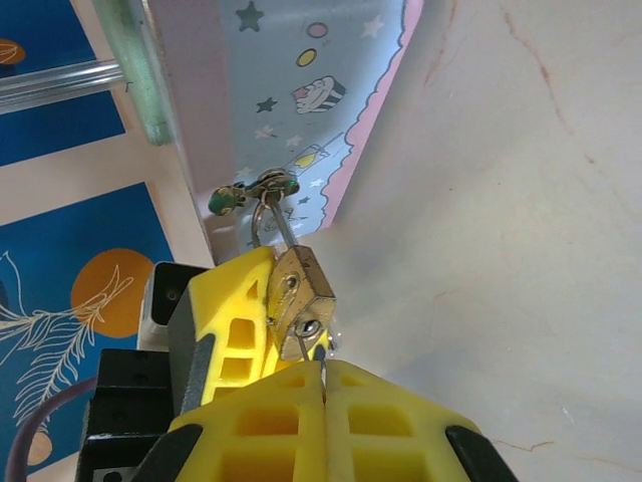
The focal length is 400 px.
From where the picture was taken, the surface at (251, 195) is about 6 in away.
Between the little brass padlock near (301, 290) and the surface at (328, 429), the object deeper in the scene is the little brass padlock near (301, 290).
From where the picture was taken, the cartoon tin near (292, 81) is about 5 in away.
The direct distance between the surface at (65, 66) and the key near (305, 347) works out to 33 in.
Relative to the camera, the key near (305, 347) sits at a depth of 5 in.
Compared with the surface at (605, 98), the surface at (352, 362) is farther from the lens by 10 in.
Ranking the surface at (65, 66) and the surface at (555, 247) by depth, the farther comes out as the surface at (65, 66).
